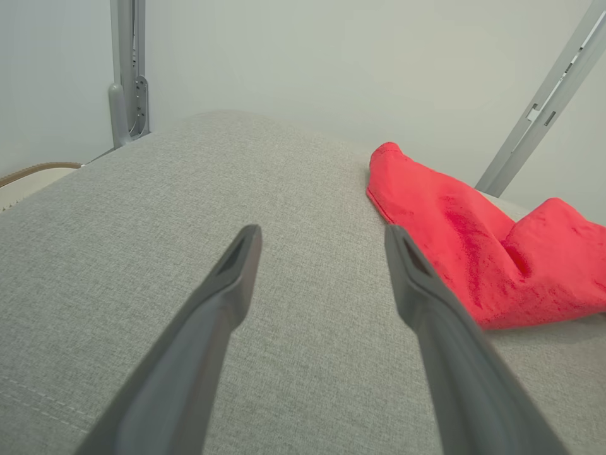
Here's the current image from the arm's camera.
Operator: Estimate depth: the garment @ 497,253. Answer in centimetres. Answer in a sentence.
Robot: The distance between the lens and the garment @ 497,253 is 27.4 centimetres.
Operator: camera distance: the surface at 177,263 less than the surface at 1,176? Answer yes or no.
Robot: Yes.
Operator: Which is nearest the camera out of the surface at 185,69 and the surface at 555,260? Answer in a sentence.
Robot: Checking the surface at 185,69 against the surface at 555,260, the one with less depth is the surface at 555,260.
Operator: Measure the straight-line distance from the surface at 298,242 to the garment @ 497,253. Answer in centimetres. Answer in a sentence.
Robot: The 3D distance between the surface at 298,242 and the garment @ 497,253 comes to 18.1 centimetres.
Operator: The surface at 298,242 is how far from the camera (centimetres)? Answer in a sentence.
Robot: The depth at the surface at 298,242 is 27.9 centimetres.
